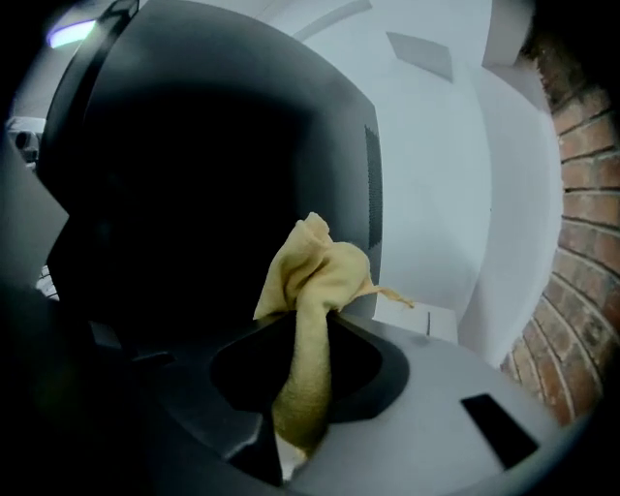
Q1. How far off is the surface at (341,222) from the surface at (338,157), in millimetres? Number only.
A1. 74

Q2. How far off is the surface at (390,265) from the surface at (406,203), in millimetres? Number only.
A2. 214

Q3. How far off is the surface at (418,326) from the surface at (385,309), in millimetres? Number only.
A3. 106

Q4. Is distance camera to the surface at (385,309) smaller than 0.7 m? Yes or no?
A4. yes

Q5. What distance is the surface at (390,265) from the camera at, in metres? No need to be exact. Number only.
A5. 0.47

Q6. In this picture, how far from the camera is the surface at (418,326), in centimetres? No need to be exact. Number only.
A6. 29

